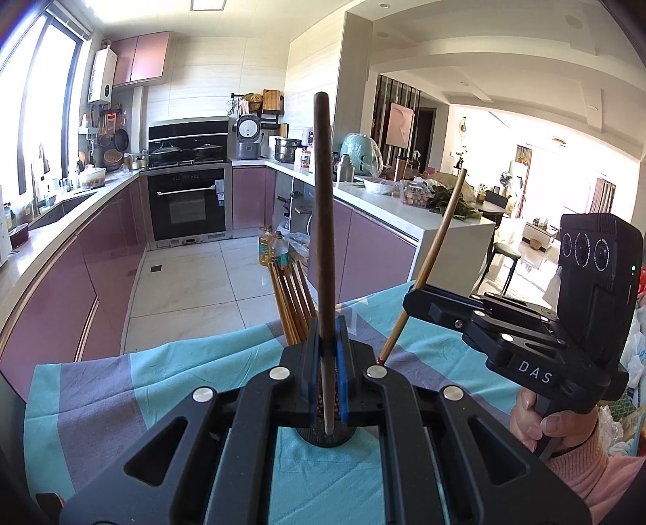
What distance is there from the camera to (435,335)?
418 millimetres

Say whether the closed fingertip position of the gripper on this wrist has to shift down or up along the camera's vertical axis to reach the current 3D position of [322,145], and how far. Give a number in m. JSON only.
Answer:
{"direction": "up", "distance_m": 0.074}

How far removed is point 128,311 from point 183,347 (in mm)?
1391

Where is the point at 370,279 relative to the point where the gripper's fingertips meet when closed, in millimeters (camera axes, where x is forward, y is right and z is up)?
(974, 201, -45)

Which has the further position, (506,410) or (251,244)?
(251,244)

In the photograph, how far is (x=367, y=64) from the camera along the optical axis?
155.4 centimetres

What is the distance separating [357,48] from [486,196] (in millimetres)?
2020

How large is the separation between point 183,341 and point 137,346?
118.4 centimetres

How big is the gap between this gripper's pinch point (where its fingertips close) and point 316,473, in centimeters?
20.8

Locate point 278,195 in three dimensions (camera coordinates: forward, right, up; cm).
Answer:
(211.5, -41.6, 58.2)

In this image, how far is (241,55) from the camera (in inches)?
76.59

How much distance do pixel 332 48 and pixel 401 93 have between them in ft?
7.576

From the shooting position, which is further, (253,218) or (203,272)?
(253,218)

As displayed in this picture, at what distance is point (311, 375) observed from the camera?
0.079 meters

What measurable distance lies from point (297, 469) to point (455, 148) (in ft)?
17.366

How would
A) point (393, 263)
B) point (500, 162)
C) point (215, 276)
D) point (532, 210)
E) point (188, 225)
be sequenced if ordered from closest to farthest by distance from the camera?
1. point (393, 263)
2. point (215, 276)
3. point (188, 225)
4. point (532, 210)
5. point (500, 162)

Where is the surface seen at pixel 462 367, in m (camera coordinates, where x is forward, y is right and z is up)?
(0.347, 0.230, -0.179)

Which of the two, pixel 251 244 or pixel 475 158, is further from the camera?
pixel 475 158

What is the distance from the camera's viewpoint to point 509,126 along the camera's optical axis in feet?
11.772

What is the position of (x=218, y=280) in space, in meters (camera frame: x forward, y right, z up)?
(1.755, -0.814, -0.144)

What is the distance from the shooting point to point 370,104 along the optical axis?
117.48 inches

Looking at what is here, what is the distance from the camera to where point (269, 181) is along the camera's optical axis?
2246mm

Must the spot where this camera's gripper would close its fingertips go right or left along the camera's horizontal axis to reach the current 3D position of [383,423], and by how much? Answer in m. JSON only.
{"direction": "right", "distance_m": 0.017}

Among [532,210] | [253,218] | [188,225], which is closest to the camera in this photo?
[188,225]

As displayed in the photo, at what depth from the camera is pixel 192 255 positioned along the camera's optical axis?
203.4cm

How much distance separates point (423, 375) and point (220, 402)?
35.4cm

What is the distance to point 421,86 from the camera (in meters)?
3.201
